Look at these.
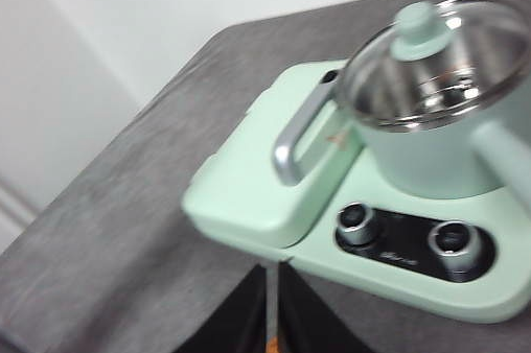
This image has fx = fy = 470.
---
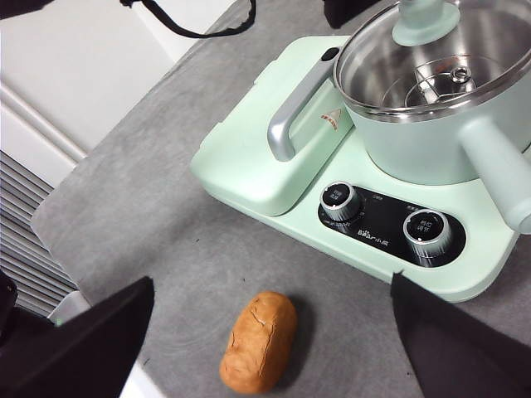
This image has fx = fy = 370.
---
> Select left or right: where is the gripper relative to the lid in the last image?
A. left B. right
A.
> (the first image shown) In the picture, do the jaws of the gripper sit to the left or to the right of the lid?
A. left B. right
A.
